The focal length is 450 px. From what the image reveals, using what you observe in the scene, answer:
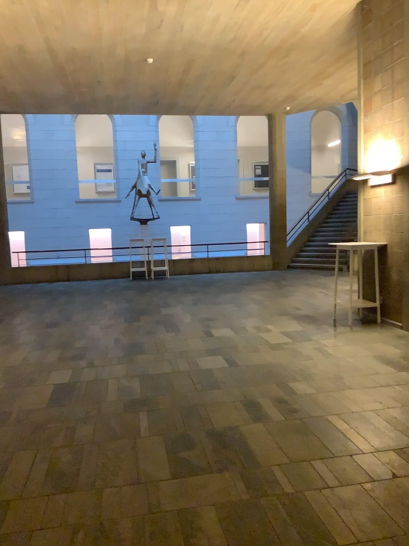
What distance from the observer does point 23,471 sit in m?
2.86

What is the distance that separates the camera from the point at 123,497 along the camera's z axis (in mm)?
2570

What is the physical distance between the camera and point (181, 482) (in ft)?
8.83

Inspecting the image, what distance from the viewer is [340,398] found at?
384 centimetres

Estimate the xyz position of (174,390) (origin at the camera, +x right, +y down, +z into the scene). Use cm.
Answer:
(-27, 113, 417)

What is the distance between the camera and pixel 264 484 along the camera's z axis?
8.68 feet

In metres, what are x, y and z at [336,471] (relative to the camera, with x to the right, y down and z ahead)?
(0.81, 1.24, 2.75)

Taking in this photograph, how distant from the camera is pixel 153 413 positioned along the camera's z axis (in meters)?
3.67

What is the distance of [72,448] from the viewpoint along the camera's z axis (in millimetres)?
3137

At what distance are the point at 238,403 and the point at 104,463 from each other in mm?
1306

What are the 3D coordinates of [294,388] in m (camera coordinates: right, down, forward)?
(0.82, 1.10, 4.12)

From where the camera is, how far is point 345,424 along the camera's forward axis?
132 inches

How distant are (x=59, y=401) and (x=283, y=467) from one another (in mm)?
2094

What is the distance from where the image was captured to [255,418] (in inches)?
139
